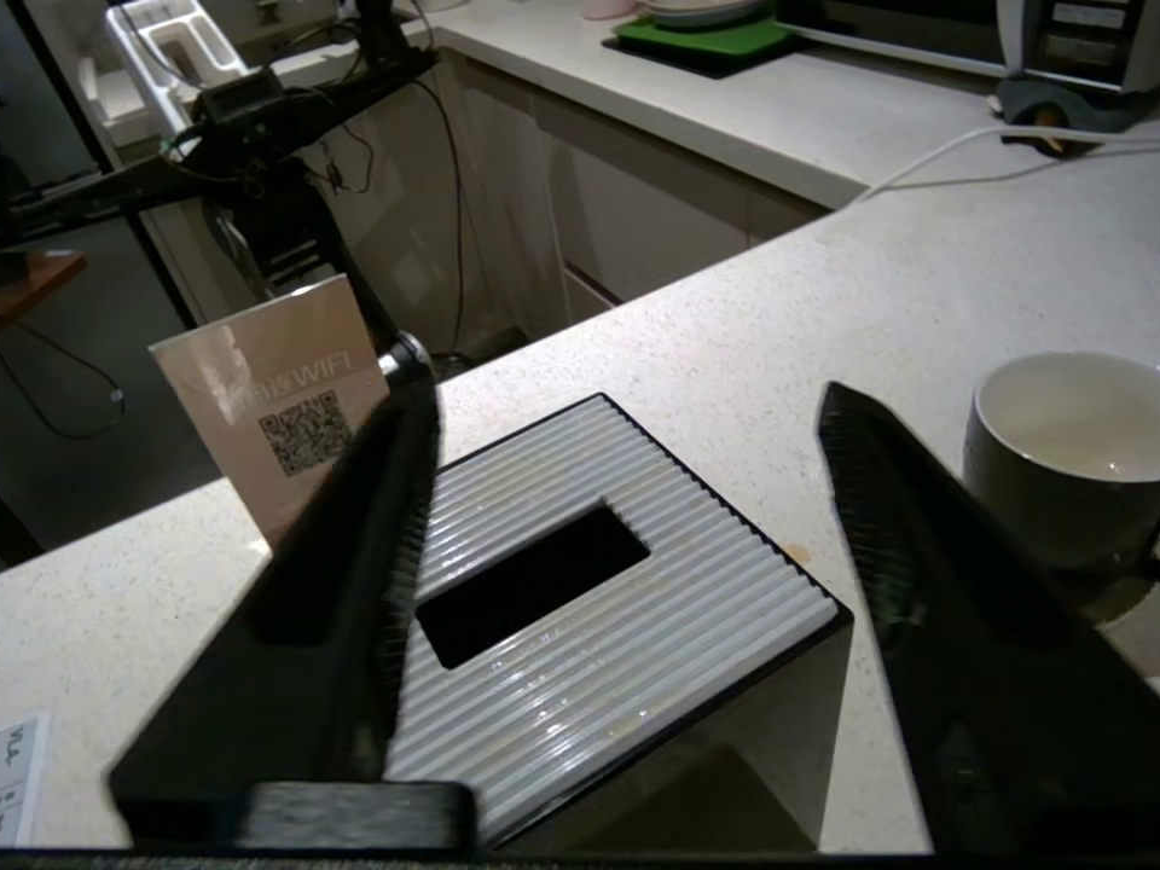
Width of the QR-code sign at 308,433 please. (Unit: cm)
4.3
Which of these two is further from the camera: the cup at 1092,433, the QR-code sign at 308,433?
QR-code sign
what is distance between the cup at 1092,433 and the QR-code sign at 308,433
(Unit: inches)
15.7
